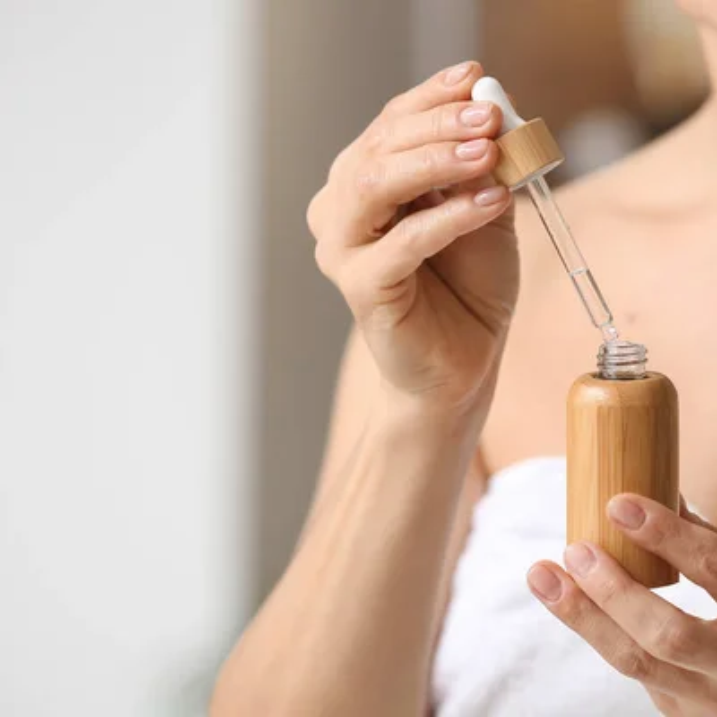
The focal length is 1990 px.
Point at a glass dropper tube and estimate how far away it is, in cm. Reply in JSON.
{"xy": [572, 259], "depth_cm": 74.8}
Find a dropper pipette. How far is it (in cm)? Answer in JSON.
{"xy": [549, 205], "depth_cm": 72.2}
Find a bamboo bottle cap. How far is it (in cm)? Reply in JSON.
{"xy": [518, 140], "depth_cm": 66.9}
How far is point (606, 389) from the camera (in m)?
0.649
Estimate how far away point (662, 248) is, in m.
0.959
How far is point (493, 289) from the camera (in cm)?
75.4
